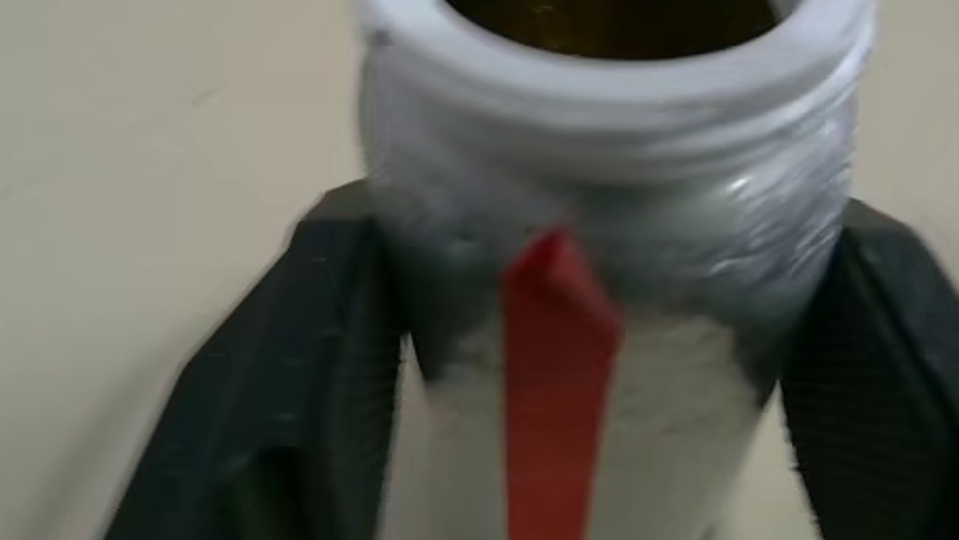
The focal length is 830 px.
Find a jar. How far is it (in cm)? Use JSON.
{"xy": [689, 176], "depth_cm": 5.8}
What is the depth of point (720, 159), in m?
0.058
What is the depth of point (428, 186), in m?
0.065
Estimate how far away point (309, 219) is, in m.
0.079
